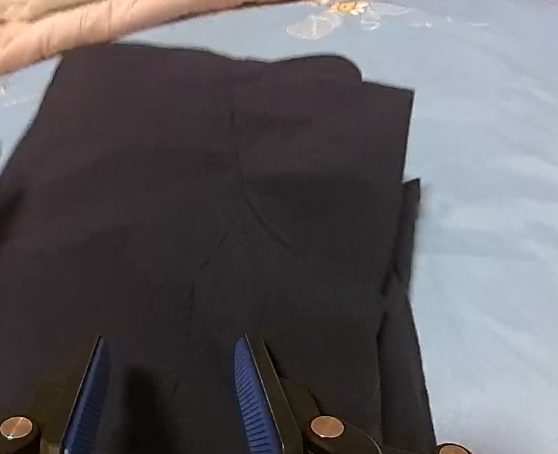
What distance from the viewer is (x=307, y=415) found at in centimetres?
8.0

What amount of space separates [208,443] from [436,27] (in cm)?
41.0

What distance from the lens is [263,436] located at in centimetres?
7.8

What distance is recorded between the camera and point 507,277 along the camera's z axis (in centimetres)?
17.1

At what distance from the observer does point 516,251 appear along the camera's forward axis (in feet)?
0.588

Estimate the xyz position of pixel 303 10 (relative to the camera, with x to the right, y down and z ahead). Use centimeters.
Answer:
(4.0, -25.1, 46.0)

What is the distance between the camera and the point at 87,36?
49.8cm

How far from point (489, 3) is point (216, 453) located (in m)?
0.540

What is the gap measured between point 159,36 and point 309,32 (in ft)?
0.617

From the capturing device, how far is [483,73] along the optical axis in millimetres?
300

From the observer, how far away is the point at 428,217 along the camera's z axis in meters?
0.201

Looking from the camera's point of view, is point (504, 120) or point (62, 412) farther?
point (504, 120)

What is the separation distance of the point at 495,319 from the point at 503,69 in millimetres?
241

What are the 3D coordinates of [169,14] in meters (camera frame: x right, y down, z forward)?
(-0.130, -0.277, 0.497)

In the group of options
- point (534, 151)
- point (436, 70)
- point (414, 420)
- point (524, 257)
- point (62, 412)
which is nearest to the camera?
point (62, 412)

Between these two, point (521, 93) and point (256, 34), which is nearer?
point (521, 93)

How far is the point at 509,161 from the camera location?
0.223m
